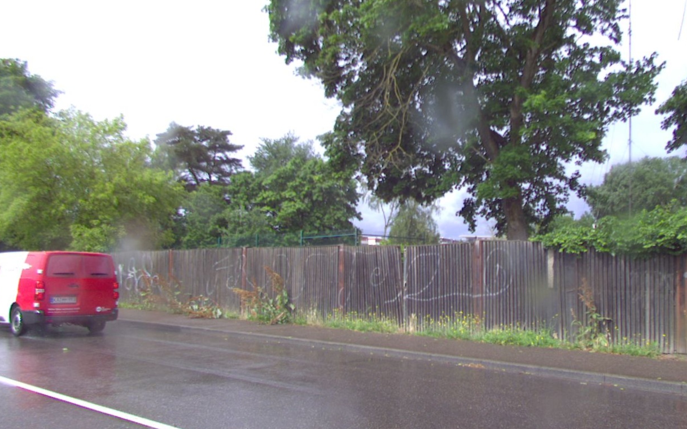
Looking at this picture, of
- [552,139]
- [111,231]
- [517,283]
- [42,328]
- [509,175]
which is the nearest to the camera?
[517,283]

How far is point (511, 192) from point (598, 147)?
4.09 metres

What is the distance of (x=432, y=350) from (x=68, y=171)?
19054mm

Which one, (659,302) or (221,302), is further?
(221,302)

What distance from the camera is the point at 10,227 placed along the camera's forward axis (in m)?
22.7

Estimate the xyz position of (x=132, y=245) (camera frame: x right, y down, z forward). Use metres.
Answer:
(-9.72, 1.46, 27.28)

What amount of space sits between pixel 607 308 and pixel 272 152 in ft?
230

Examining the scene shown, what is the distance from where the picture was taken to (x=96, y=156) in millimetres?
26197

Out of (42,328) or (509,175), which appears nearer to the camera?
(42,328)

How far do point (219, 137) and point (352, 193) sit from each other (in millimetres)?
20716

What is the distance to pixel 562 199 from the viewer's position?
2349 centimetres

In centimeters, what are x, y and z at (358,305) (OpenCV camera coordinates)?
(40, 220, 1391)

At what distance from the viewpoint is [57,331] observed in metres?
12.5

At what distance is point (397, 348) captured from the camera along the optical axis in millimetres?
12954

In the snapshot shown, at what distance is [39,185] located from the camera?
24376mm

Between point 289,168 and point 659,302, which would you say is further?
point 289,168

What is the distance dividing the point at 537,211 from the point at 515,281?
1439 centimetres

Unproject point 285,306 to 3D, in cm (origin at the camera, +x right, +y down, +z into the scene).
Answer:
(-156, 245, 1557)

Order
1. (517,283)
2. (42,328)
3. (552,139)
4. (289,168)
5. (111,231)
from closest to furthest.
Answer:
1. (517,283)
2. (42,328)
3. (552,139)
4. (111,231)
5. (289,168)

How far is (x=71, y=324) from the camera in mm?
11969

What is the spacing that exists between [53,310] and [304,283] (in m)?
5.91

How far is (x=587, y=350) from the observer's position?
9.73 metres

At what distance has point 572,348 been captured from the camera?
9.92 m
